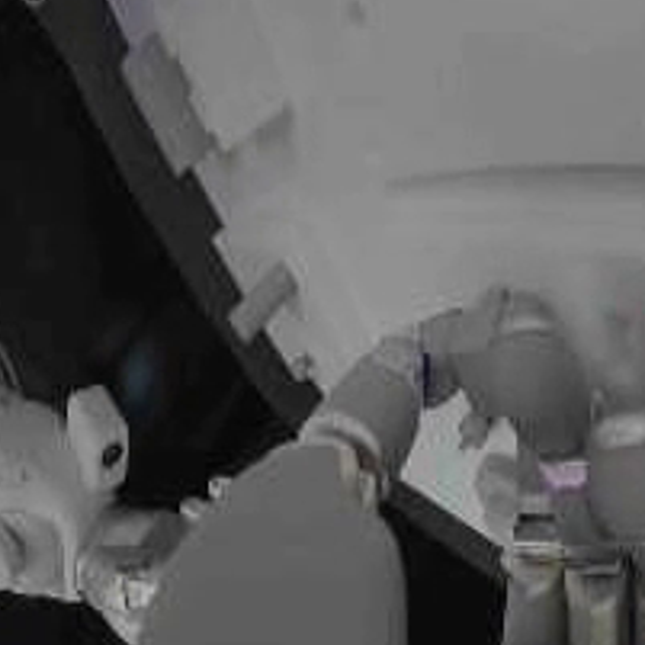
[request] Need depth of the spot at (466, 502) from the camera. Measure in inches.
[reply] 10.7 inches
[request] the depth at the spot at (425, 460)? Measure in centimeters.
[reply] 28.6 centimeters
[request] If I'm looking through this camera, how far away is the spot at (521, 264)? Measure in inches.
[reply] 4.4 inches
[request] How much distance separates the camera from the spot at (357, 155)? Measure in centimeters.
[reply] 16.0 centimeters
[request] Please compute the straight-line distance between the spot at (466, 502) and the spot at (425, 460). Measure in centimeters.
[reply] 3.7 centimeters
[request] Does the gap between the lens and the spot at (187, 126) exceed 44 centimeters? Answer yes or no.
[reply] no
